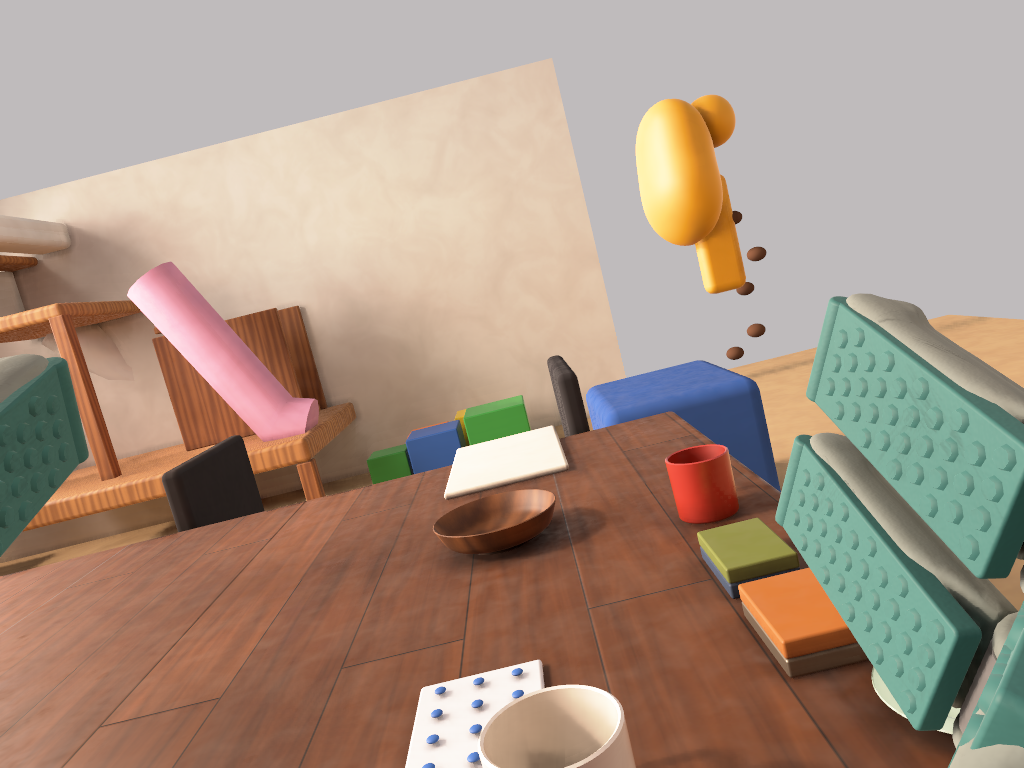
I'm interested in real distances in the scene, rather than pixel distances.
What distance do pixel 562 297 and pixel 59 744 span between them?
544.3cm

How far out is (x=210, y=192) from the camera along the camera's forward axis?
6.014m

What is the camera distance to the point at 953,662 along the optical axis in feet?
0.316

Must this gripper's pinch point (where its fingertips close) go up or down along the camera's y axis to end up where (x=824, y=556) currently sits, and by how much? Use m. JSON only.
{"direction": "down", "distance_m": 0.024}

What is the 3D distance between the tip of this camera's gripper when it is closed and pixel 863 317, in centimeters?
6.6

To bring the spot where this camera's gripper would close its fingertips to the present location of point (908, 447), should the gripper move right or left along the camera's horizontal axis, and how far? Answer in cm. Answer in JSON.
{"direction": "right", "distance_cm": 6.3}

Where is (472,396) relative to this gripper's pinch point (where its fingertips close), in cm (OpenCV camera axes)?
(-31.0, 9.7, 611.0)

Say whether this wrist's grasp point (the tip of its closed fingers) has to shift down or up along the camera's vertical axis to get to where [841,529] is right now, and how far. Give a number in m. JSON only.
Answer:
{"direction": "down", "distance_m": 0.018}

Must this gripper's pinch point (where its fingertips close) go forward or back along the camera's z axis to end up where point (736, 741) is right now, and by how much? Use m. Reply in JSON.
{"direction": "forward", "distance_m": 0.478}

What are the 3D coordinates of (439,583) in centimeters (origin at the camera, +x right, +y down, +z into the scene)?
(-10.4, 28.7, 110.8)

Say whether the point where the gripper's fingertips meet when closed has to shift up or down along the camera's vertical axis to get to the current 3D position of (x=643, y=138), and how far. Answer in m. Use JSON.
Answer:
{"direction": "up", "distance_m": 1.042}

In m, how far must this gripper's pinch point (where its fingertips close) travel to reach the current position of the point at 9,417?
0.064

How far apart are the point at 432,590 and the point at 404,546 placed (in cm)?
24.6

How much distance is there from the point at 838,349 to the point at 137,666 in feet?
3.904

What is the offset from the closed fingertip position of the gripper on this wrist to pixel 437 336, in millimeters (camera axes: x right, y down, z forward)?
(-588, -385, 6045)

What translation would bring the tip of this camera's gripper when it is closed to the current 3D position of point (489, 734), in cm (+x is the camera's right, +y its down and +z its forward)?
(-0.5, 23.7, 40.0)

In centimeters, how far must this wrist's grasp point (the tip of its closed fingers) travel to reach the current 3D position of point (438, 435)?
508.6

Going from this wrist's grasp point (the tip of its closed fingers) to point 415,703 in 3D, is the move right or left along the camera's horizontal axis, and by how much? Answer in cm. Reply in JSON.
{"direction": "left", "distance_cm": 8.9}

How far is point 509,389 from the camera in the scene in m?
6.236

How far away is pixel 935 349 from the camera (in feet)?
0.342
